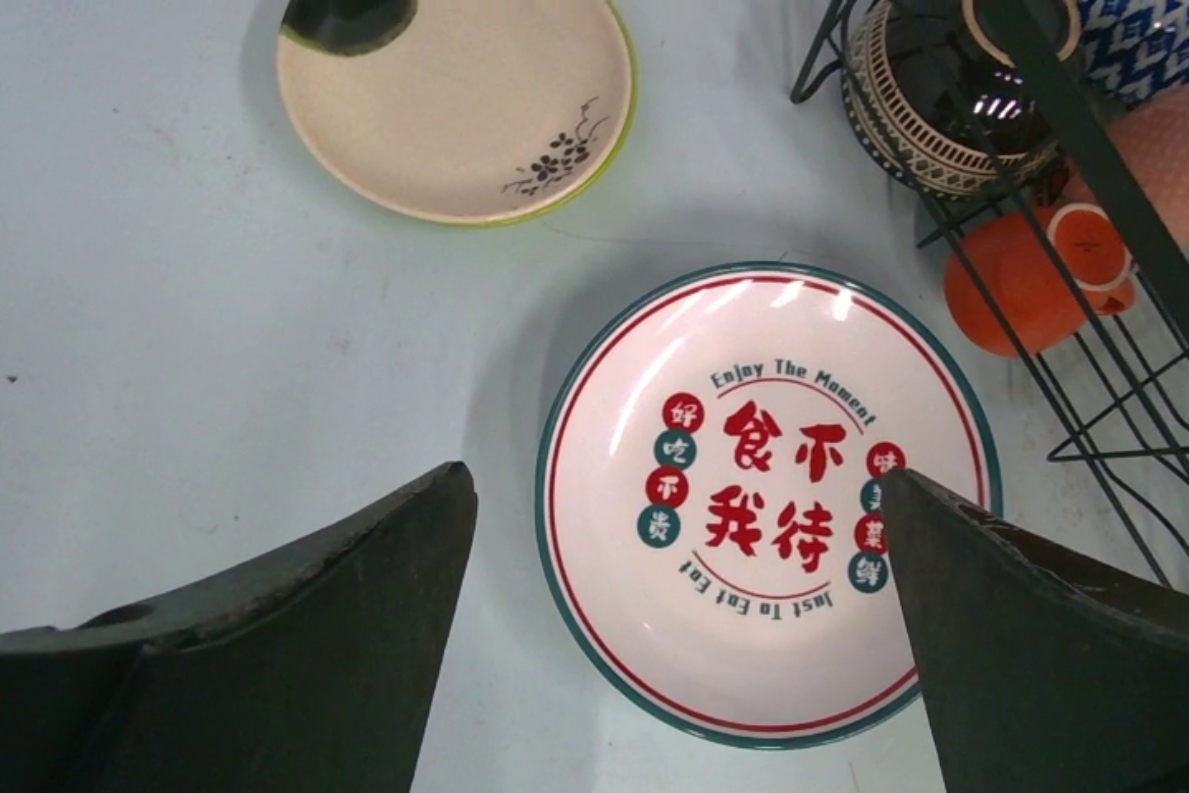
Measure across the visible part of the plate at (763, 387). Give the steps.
Real size ~ 19.7 cm
Opposite edges: (660, 717), (855, 283)
Size in the image = sqrt((855 - 660)**2 + (717 - 283)**2) = 476 px
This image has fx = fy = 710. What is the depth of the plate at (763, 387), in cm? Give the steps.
Depth = focal length * real size / size in the image = 710 * 19.7 / 476 = 29.4 cm
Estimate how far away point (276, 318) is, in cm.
30.6
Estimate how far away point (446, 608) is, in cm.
13.3
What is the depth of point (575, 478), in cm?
28.9
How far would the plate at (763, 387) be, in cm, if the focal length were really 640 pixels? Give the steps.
Depth = focal length * real size / size in the image = 640 * 19.7 / 476 = 26.5 cm
